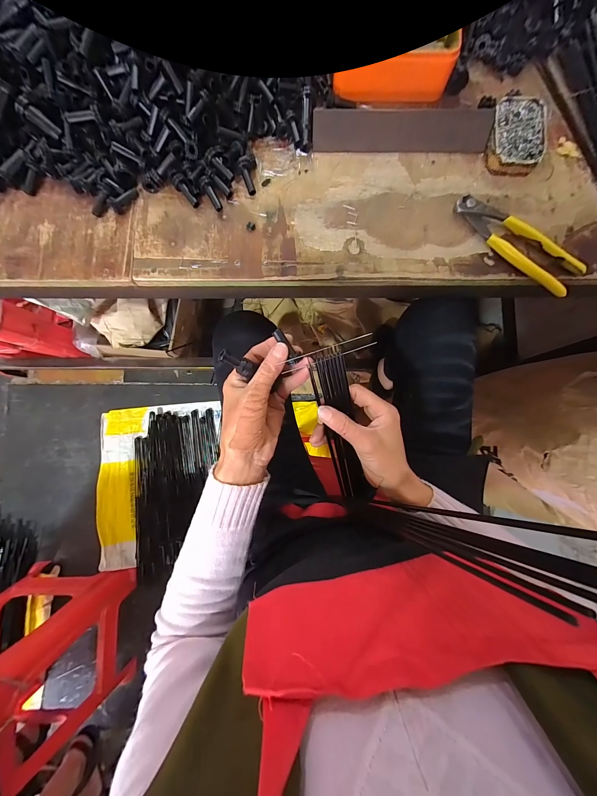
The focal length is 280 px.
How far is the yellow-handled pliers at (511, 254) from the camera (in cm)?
34.3
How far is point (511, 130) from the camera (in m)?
0.34
